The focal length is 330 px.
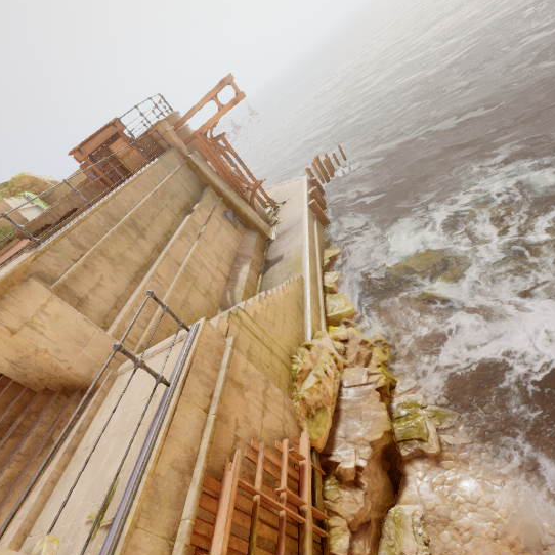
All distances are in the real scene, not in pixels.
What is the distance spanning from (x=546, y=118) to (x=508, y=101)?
3886 millimetres

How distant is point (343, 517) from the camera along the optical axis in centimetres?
564

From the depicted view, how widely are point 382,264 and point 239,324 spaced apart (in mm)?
8753

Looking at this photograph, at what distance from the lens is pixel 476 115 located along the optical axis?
1821 centimetres

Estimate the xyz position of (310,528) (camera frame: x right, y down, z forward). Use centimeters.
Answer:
(54, 406, 511)

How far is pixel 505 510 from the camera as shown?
17.1 ft

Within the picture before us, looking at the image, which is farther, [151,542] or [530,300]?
[530,300]

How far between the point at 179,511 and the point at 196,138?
14.9 metres

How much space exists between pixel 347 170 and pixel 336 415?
20945 mm

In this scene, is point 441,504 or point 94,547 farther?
point 441,504

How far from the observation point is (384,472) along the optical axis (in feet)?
20.8

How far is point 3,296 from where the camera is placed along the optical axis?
5.51m

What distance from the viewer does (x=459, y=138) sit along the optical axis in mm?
17480

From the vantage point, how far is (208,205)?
1420cm

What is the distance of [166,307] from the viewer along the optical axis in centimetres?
529

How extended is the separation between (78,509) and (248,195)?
51.5ft

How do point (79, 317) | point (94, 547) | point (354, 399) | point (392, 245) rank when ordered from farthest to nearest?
point (392, 245) > point (354, 399) > point (79, 317) > point (94, 547)

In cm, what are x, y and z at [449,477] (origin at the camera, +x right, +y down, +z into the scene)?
(325, 380, 596)

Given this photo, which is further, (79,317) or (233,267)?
(233,267)

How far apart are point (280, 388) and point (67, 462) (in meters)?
3.80

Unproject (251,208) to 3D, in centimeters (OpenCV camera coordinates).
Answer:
(-130, -347, 1678)

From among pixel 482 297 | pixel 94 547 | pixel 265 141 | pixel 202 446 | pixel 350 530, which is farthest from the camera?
pixel 265 141

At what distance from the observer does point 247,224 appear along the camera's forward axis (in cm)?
1619
